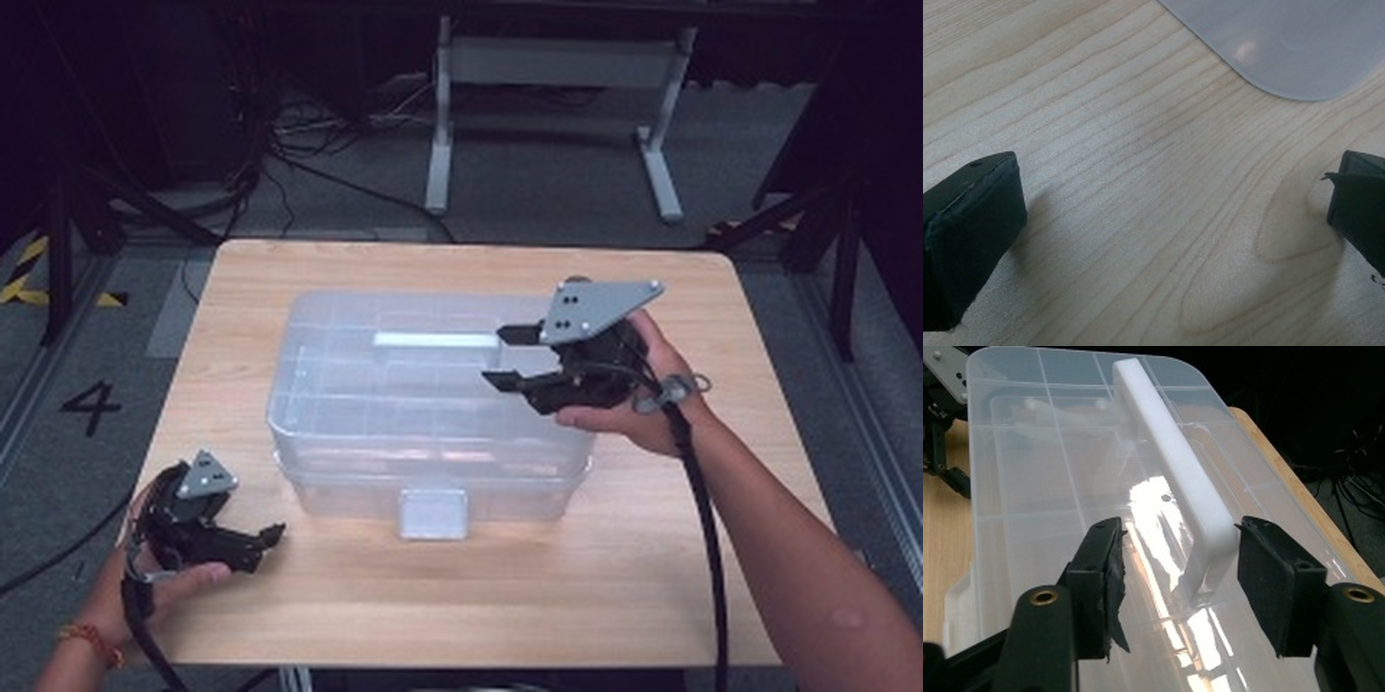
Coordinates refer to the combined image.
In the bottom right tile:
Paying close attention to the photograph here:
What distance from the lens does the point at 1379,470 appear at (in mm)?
1805

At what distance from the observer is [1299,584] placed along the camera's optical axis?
0.07m

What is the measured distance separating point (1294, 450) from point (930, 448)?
63.06 inches

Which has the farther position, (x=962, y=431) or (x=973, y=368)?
(x=962, y=431)

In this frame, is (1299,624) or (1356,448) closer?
(1299,624)

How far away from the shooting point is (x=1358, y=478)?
1.77 m

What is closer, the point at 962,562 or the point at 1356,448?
the point at 962,562

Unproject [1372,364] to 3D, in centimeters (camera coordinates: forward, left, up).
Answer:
(120.5, -84.7, 60.1)

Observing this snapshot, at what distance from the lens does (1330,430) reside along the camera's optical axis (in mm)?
1430

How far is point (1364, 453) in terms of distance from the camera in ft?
5.51

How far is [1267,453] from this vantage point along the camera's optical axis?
0.54m

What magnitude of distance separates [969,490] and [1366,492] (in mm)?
1934

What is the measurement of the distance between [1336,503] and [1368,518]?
0.574ft

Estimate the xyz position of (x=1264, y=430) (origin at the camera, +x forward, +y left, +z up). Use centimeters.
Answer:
(152.8, -53.9, 43.4)

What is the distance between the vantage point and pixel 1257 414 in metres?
1.49

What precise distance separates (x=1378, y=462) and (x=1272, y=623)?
2.12 meters

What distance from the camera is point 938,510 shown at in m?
0.33
